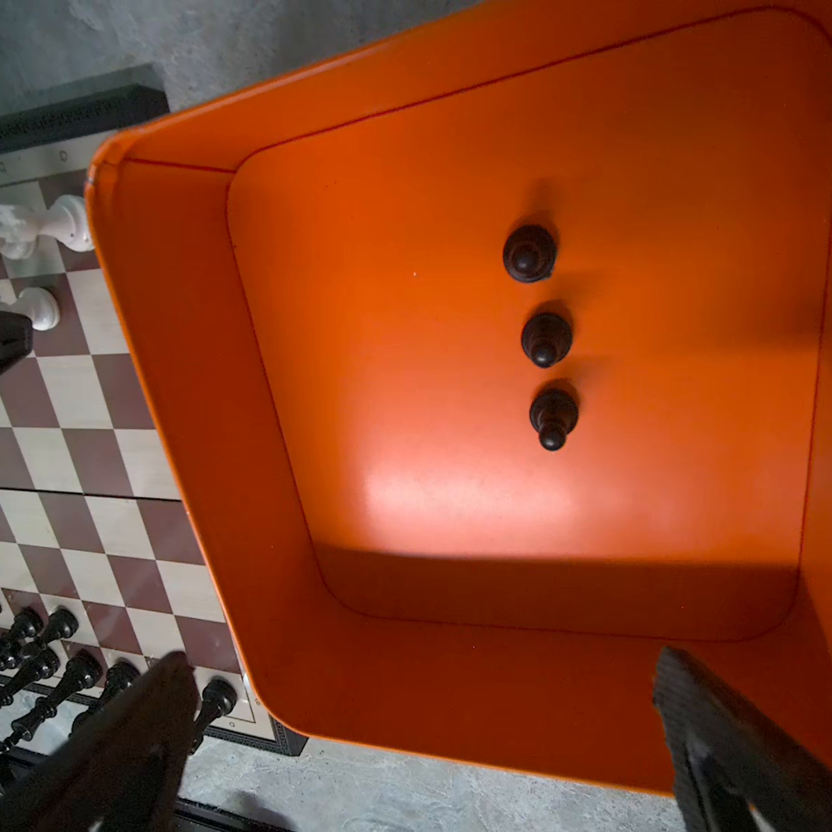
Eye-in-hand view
1. Please report the distance between the fingertips and the small dark knob at pixel x=531, y=247. Say it as you would aloud.
eleven centimetres
2. Could you work out how far sideways the hand has to go to line up with the orange tray at pixel x=762, y=163? Say it as you would aloud.
nine centimetres to the right
3. Ignoring left-right and up-down, how far ahead of the fingers along the approach axis is the orange tray at pixel x=762, y=163? Say it as you would aloud.
seven centimetres
4. Need the vertical delta between the gripper's pointing axis and the orange tray at pixel x=762, y=163 in end-effector coordinates. Say it as you would aloud.
nine centimetres up
